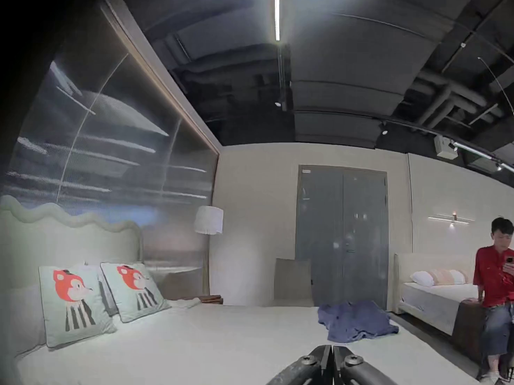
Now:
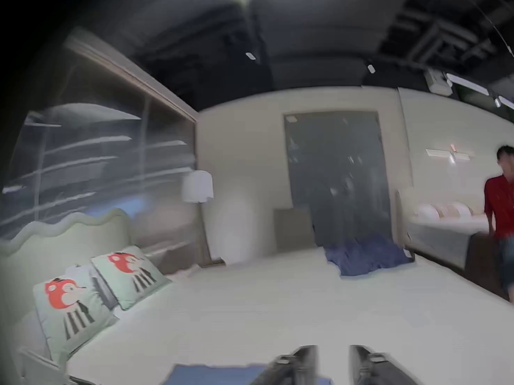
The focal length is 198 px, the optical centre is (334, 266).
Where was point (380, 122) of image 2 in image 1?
[388, 185]
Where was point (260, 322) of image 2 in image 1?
[251, 369]
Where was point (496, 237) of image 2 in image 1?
[484, 307]
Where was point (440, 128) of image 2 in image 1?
[444, 195]
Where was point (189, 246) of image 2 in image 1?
[192, 274]
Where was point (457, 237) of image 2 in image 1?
[448, 304]
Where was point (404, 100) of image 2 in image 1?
[412, 165]
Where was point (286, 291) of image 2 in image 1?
[278, 344]
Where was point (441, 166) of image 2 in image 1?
[441, 231]
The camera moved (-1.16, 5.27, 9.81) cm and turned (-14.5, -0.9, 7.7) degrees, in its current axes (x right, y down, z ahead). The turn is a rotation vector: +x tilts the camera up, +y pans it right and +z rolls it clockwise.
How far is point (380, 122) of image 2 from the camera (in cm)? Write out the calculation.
Same point in image 1: (388, 185)
Lens distortion: too large to triangulate
Depth by eye ≈ 250.8 cm
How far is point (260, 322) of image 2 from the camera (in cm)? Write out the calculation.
Same point in image 1: (251, 369)
Lens distortion: too large to triangulate
Depth by eye ≈ 47.2 cm
